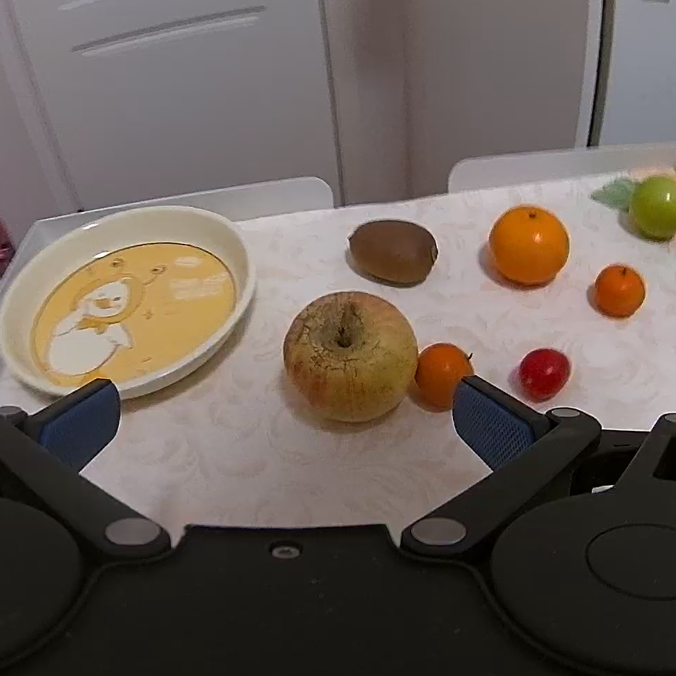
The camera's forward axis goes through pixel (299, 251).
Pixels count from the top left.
Please state where the apple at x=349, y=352 is relative to the camera as three numbers (x, y, z) in metres, using axes x right, y up, z forward.
(0.033, -0.047, 0.276)
